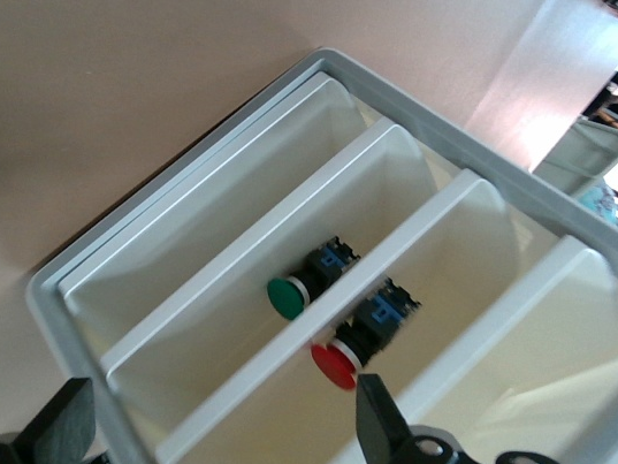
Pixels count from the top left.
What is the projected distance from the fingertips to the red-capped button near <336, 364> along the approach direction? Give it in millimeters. Approx. 135 millimeters.
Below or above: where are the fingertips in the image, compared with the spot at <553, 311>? The fingertips appear below the spot at <553, 311> in the image.
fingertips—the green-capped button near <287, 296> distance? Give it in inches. The fingertips are 7.3 inches from the green-capped button near <287, 296>.
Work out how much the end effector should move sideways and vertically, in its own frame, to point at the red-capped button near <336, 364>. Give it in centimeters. The alignment correction needed for the red-capped button near <336, 364> in the gripper frame is 6.5 centimeters to the right and 5.0 centimeters down.
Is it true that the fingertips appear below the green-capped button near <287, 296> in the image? Yes.
